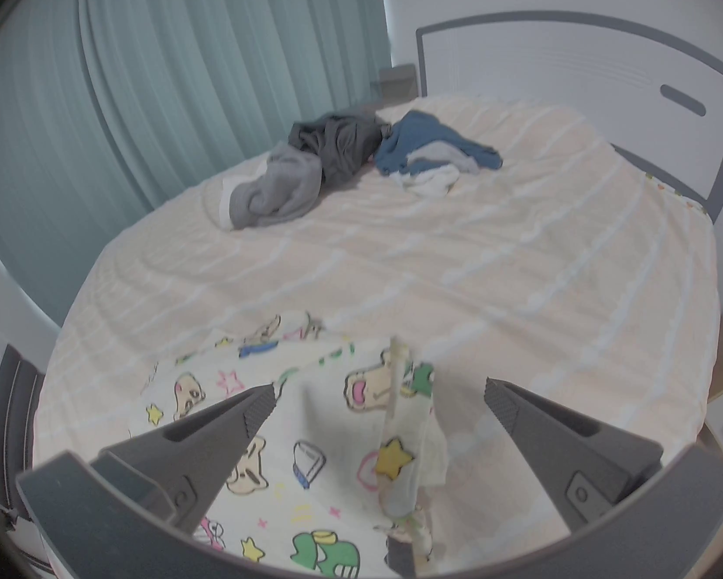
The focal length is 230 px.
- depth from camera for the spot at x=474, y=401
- The camera is 157 millimetres from the spot at x=474, y=401.
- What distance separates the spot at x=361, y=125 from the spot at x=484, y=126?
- Best guess: 329 millimetres.
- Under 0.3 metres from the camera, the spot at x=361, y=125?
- no
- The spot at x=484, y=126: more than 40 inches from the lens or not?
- no
